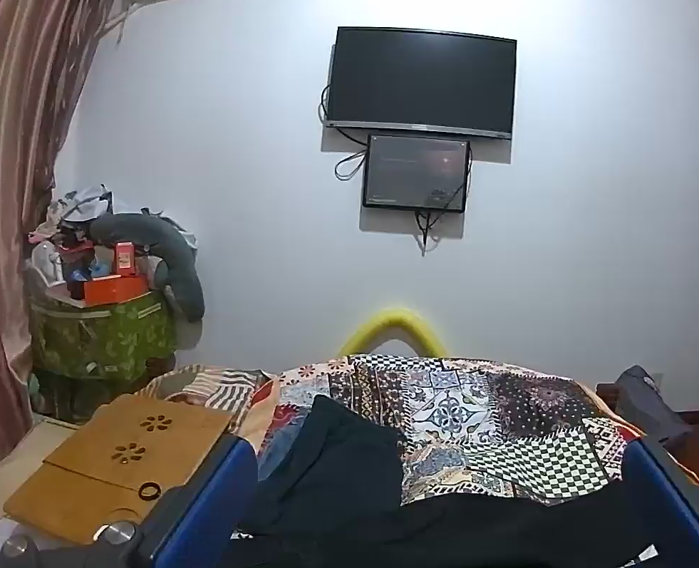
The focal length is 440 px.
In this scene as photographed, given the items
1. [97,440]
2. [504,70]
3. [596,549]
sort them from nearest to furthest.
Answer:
[596,549]
[97,440]
[504,70]

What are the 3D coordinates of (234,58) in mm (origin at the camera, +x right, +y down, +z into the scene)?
(-545, -983, 1705)

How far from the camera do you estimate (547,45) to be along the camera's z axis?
1519mm

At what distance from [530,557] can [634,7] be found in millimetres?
2196

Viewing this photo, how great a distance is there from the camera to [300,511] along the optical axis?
59.2 cm

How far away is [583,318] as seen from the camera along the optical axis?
170.6 centimetres

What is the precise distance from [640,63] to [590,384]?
1535 mm

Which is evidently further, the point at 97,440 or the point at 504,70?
the point at 504,70

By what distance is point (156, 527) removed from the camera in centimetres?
8.2

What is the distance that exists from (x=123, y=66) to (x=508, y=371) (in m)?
2.15

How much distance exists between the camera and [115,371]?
1.49 metres

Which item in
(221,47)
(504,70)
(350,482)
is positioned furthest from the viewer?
(221,47)

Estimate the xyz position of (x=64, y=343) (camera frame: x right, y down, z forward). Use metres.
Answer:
(-1.178, 0.209, 1.494)

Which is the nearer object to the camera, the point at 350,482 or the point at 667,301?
the point at 350,482

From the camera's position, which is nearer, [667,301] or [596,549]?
[596,549]

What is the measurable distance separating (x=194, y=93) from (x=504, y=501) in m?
1.92

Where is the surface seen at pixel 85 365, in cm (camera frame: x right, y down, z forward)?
(-107.9, 29.2, 150.4)

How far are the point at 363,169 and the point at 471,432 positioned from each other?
46.22 inches

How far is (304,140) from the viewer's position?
173.0 cm

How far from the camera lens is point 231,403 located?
1.10 m

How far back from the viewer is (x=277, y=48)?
1676 mm

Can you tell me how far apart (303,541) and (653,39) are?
225.4 centimetres

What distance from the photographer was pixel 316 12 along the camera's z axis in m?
1.63
